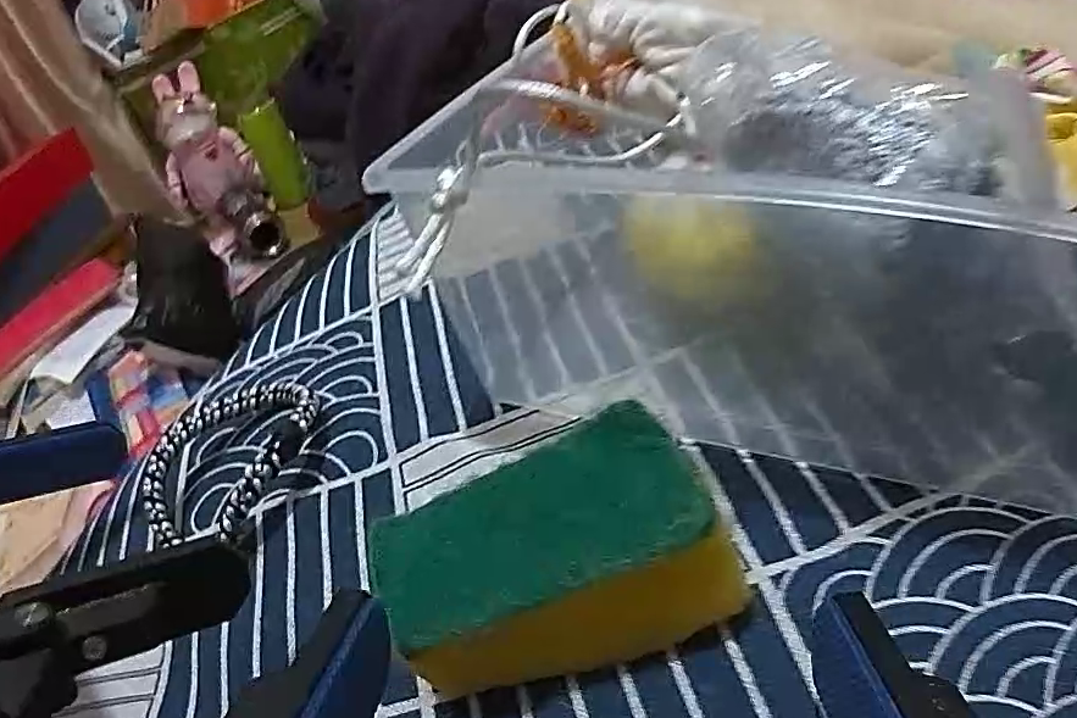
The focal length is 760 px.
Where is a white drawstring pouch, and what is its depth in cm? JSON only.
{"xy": [655, 23], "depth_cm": 17.7}
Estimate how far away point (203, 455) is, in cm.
21.5
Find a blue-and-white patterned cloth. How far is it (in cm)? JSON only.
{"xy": [1045, 712], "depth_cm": 11.1}
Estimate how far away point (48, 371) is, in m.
0.686
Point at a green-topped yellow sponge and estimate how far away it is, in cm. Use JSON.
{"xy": [551, 547], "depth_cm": 12.8}
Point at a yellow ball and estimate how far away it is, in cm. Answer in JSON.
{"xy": [692, 237], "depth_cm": 12.5}
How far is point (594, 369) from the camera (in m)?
0.169
